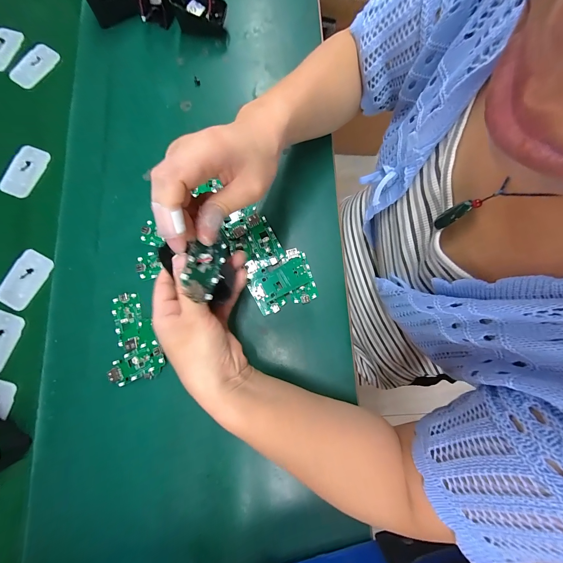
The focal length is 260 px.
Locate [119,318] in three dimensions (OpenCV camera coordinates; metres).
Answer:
(-0.187, 0.043, 0.294)

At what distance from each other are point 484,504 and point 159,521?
29.0 cm

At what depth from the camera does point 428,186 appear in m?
0.217

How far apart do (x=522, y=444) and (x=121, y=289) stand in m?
0.366

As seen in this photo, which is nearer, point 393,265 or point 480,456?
point 480,456

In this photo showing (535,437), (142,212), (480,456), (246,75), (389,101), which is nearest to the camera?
(535,437)

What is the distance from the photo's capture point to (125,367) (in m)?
0.281

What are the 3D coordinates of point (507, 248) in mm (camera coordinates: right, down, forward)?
(140, -20, 158)

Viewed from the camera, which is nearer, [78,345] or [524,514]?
[524,514]

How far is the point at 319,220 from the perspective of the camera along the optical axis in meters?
0.338

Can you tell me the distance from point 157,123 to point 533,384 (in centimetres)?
45.5

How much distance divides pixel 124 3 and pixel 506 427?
613 millimetres

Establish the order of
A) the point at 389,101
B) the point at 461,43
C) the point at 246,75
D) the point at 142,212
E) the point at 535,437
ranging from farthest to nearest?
the point at 246,75 → the point at 142,212 → the point at 389,101 → the point at 461,43 → the point at 535,437

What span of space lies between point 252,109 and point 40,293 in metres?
0.325

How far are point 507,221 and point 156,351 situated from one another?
32.0 centimetres

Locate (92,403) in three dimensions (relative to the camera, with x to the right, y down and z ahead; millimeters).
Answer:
(-208, 134, 281)

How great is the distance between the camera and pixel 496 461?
14.8 cm

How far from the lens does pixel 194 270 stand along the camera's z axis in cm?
18.0

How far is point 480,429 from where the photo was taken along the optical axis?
161mm

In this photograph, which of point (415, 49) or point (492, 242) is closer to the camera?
point (492, 242)

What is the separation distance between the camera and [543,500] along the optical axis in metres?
0.130

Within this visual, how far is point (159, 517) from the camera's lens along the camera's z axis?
26.0 centimetres

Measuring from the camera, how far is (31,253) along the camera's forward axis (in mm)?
317
